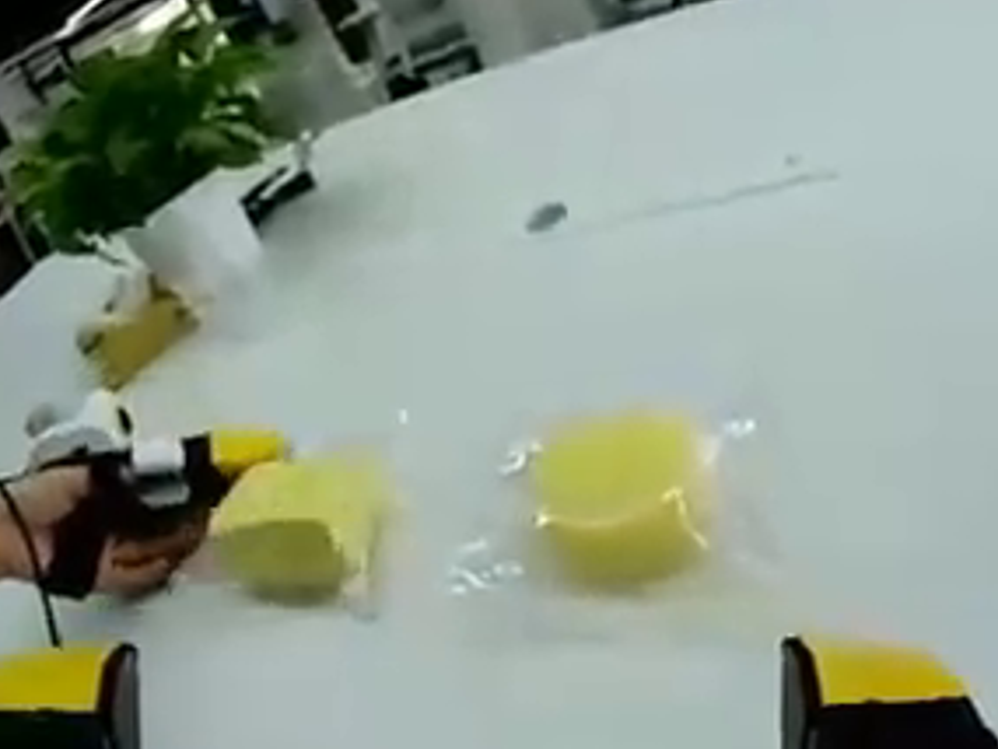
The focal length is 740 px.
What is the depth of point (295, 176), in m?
1.050
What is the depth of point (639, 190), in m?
0.601
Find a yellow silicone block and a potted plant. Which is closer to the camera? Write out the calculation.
Yellow silicone block: at (618, 481), depth ≈ 31.1 cm
Potted plant: at (138, 145), depth ≈ 69.9 cm
Depths: 31.1 < 69.9
Closer: yellow silicone block
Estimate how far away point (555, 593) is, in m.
0.323
